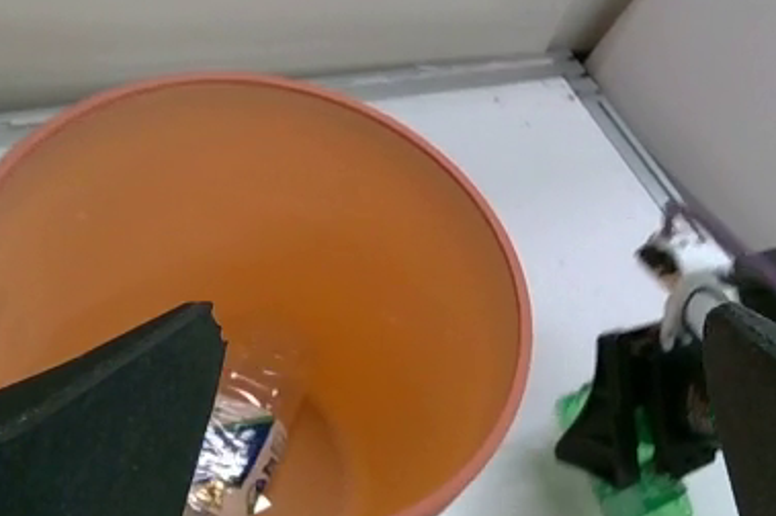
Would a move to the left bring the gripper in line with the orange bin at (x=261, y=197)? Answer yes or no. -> yes
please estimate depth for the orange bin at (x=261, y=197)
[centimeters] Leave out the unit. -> 46.0
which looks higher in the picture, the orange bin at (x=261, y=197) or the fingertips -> the orange bin at (x=261, y=197)
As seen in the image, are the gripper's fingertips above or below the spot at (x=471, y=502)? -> above
